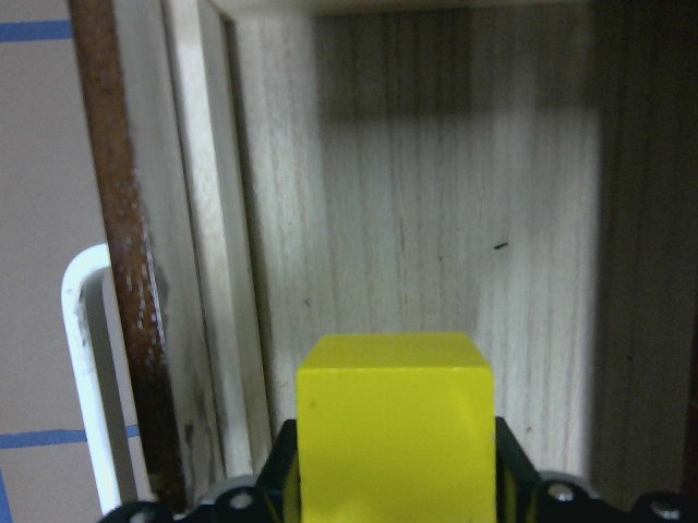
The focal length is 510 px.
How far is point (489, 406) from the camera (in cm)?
12.6
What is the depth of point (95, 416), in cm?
16.2
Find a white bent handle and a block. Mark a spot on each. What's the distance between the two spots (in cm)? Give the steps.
White bent handle: pixel (81, 289), depth ≈ 15.3 cm
Block: pixel (396, 408), depth ≈ 12.7 cm
Offset in the image plane ≈ 9.7 cm
Depth offset = 15.3 − 12.7 = 2.6 cm
Straight-line distance = √(offset in the image plane² + depth offset²) = √(9.7² + 2.6²) = 10.0 cm
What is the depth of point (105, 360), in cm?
16.4
